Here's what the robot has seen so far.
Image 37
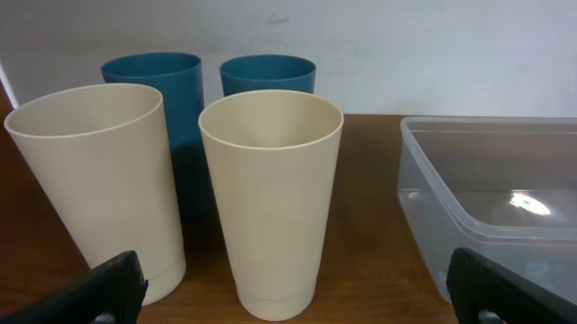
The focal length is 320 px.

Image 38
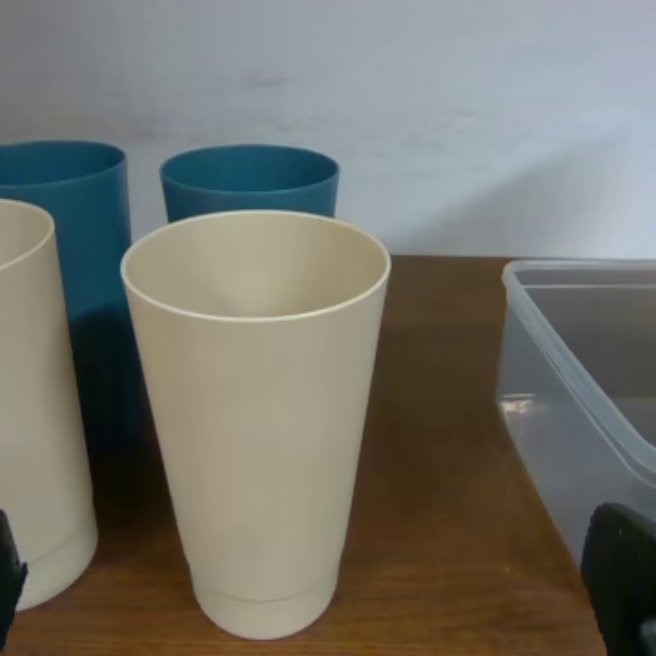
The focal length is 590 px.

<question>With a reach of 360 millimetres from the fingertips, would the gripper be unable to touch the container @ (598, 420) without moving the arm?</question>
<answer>No.</answer>
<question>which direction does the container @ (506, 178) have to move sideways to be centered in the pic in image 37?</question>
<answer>Left.</answer>
